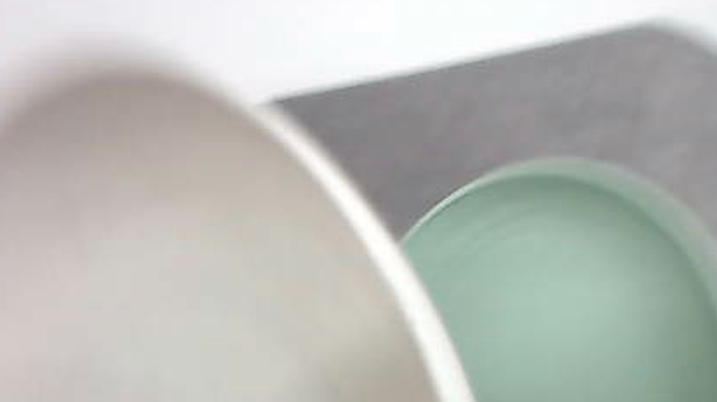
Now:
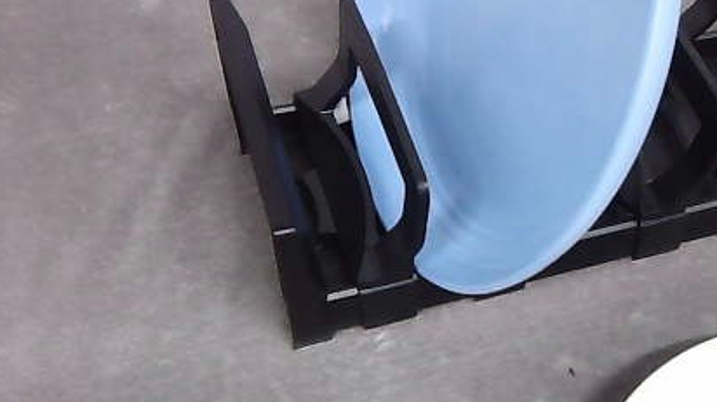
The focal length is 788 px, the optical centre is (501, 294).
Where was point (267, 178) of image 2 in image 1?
out of view
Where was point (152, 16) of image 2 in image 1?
out of view
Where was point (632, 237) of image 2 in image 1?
out of view
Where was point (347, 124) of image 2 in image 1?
out of view
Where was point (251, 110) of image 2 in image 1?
out of view
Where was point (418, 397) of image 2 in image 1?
out of view
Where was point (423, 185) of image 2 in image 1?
out of view
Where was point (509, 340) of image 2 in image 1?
out of view
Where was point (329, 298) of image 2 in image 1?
out of view
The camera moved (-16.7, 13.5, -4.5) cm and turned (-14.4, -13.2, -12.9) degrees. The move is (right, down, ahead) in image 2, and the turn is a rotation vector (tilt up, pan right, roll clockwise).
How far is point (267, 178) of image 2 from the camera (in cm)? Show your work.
In image 1: out of view, so can't triangulate
Depth by eye ≈ 27.6 cm
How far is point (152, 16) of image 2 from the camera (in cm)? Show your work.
In image 1: out of view, so can't triangulate
Depth by eye ≈ 42.0 cm
